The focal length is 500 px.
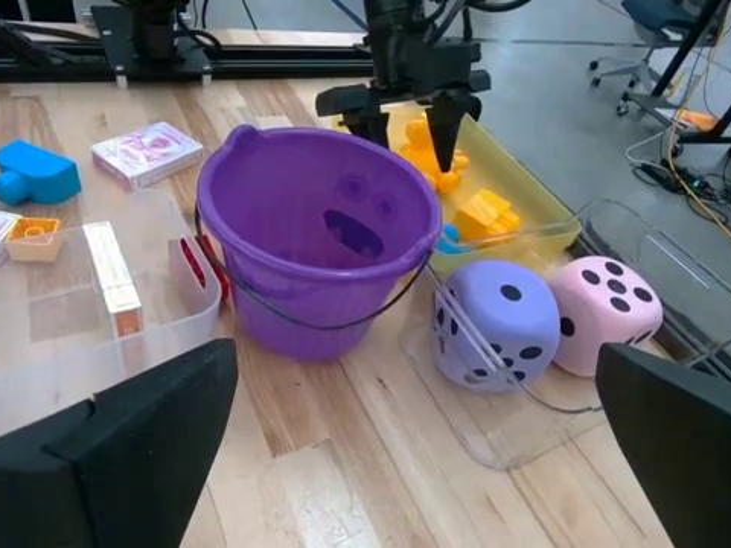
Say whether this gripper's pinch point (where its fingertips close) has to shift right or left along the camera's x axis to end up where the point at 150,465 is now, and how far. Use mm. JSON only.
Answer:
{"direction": "left", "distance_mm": 45}

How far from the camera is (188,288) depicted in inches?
15.65

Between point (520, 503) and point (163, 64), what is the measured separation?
0.655 m

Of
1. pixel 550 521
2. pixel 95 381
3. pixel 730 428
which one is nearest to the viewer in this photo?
pixel 730 428

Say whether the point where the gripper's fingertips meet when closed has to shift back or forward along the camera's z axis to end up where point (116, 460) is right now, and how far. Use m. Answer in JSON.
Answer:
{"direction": "back", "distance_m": 0.042}

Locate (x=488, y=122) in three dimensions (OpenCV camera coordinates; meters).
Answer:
(0.707, -0.872, 2.840)

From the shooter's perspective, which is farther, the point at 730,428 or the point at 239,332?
the point at 239,332

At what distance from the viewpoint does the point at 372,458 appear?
35.5 centimetres

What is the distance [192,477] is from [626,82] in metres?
4.413

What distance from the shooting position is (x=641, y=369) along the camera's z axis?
3.58 inches

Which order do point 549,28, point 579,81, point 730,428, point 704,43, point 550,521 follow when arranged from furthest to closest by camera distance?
point 549,28 > point 579,81 > point 704,43 > point 550,521 > point 730,428

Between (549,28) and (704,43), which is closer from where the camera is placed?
(704,43)

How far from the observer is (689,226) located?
8.055 ft

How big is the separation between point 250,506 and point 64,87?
0.563 metres

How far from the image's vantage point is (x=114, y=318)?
31.6 centimetres

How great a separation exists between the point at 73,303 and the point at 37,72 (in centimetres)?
37.6

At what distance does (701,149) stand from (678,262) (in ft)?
10.918

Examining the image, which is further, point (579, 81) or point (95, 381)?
point (579, 81)

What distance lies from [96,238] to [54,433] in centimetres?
32.8

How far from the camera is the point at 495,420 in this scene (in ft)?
1.279

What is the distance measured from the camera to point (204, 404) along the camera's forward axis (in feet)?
0.300

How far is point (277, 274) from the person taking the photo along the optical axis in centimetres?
28.8

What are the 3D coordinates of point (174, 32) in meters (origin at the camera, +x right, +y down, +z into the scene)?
(-0.250, -0.316, 0.650)

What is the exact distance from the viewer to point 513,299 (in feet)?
1.241

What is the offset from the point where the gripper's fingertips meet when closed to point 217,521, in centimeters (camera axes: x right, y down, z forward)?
(-10.4, 13.4, 19.6)

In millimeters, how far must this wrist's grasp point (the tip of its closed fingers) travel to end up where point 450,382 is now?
315

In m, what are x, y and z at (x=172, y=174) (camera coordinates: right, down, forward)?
(-0.206, -0.107, 0.533)
